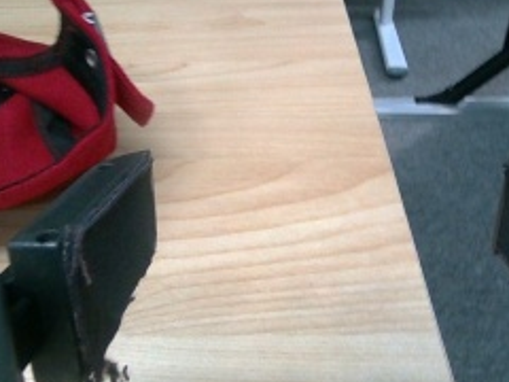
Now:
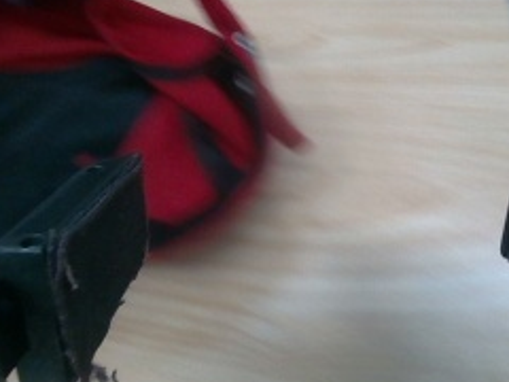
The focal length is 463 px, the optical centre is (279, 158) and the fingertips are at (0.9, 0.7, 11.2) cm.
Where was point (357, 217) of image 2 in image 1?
[219, 191]
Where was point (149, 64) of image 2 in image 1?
out of view
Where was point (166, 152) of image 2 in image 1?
[13, 142]
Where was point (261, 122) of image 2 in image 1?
[109, 95]
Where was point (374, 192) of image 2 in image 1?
[233, 170]
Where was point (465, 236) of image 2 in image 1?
[318, 195]
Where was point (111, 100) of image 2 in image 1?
out of view
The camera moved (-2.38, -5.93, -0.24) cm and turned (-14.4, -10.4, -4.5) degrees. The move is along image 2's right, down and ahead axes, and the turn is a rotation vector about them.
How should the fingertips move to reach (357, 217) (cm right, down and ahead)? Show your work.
Match in image 1: (219, 191)
Lens distortion: small
With the camera's turn undone = (219, 191) rotated by (14.4, 10.4, 4.5) degrees = (306, 72)
Shift in y = 72 − 217 = -145 px
Pixels from centre = 72 − 158 = -86 px
Depth = (focal length × move down − pixels from centre × move ahead) / shift = (463 × (-5.93) − (-86) × (-0.24)) / (-145) = (-2745.59 − 20.64) / (-145) = -2766.23 / (-145) = 19.1 cm
Right of the camera = (x − centre x) × depth / focal length = (357 − 279) × 19.1 / 463 = 3.2 cm
Down from the camera = (y − centre y) × depth / focal length = (217 − 158) × 19.1 / 463 = 2.4 cm
Offset = (right, down, depth) − fingertips = (3.2, 2.4, 19.1) − (0.9, 0.7, 11.2) = (2.3, 1.7, 7.9) cm
Between the fingers? no
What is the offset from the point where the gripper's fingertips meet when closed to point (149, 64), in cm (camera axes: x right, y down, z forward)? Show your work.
Match in image 1: out of view, so can't triangulate
Depth by eye ≈ 22.6 cm
Right of the camera = (x − centre x) × depth / focal length = (149 − 279) × 22.6 / 463 = -6.3 cm
Down from the camera = (y − centre y) × depth / focal length = (64 − 158) × 22.6 / 463 = -4.6 cm
Offset = (right, down, depth) − fingertips = (-6.3, -4.6, 22.6) − (0.9, 0.7, 11.2) = (-7.2, -5.3, 11.4) cm
Between the fingers? no
